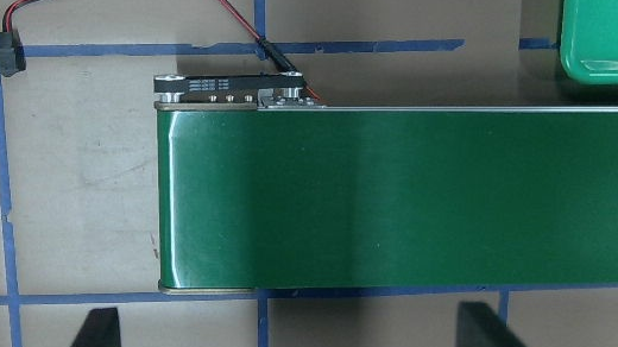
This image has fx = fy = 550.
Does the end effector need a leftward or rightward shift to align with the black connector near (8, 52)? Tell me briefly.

In this image, the black connector near (8, 52) sits on the gripper's left.

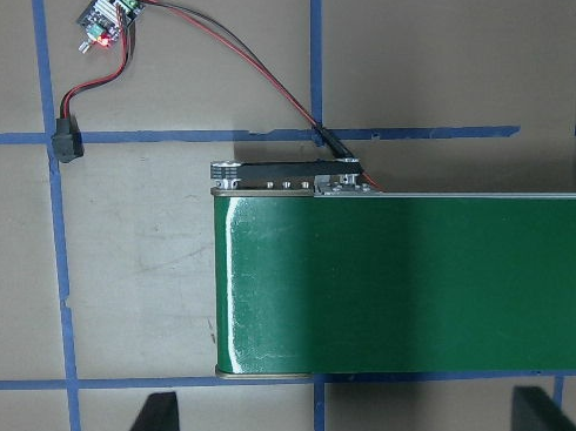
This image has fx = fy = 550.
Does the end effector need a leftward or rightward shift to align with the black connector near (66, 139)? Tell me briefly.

In this image, the black connector near (66, 139) sits on the gripper's left.

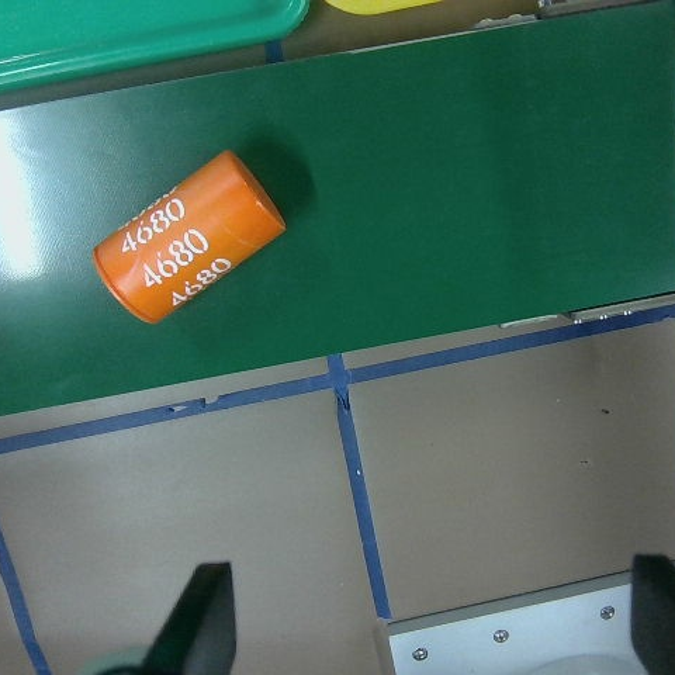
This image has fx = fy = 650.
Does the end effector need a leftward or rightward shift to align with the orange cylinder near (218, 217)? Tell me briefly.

In this image, the orange cylinder near (218, 217) sits on the gripper's left.

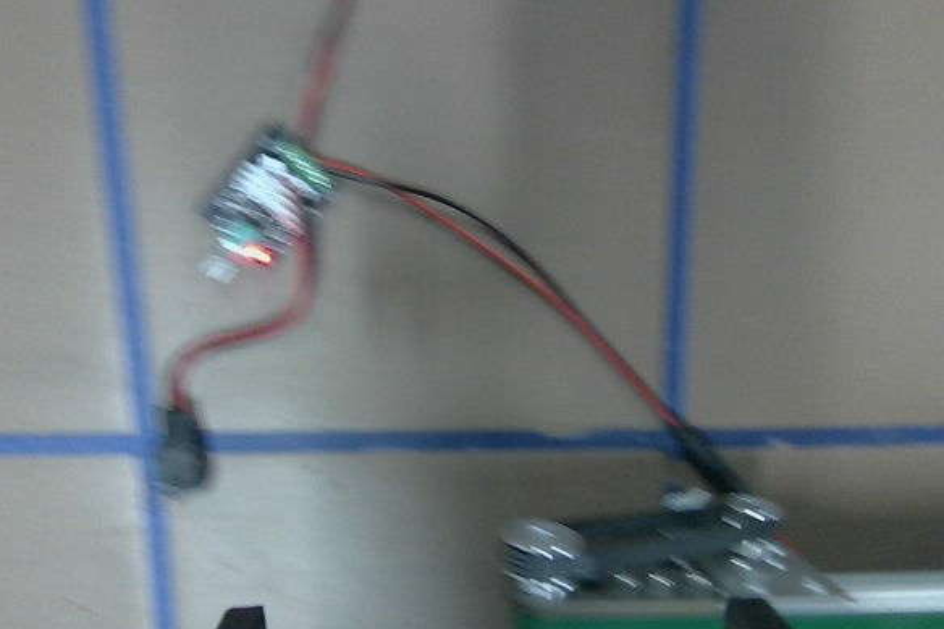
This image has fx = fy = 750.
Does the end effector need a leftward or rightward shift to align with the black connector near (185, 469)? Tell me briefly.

In this image, the black connector near (185, 469) sits on the gripper's left.

